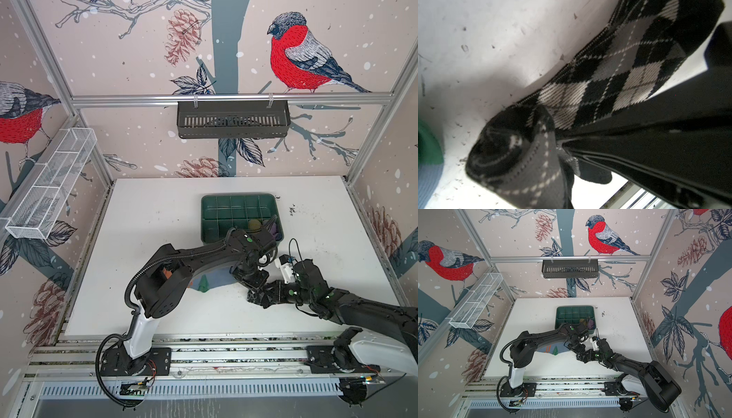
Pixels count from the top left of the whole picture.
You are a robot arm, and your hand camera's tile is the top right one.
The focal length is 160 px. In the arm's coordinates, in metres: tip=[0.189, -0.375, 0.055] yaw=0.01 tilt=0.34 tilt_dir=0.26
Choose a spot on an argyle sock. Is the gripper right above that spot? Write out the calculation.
Argyle sock: pixel (619, 74)
Going straight down, the gripper lands at: (533, 159)
Gap right in the image ≈ 0.064 m
Gap up in the image ≈ 0.064 m
Image right, in the arm's axes = (cos(yaw), sin(yaw)) = (cos(0.01), sin(0.01)) = (1.000, 0.010)
Image up, in the arm's axes = (-sin(yaw), cos(yaw)) = (-0.010, 1.000)
Move = gap right · image right + gap up · image up = 0.064 · (1.000, 0.010) + 0.064 · (-0.010, 1.000) = (0.063, 0.065) m
Goal = tip + move = (0.189, -0.375) + (0.063, 0.065) = (0.252, -0.310) m
Length of the move = √(0.063² + 0.065²) = 0.091 m
Lined up (within 0.02 m)? 0.091 ≥ 0.02, so no
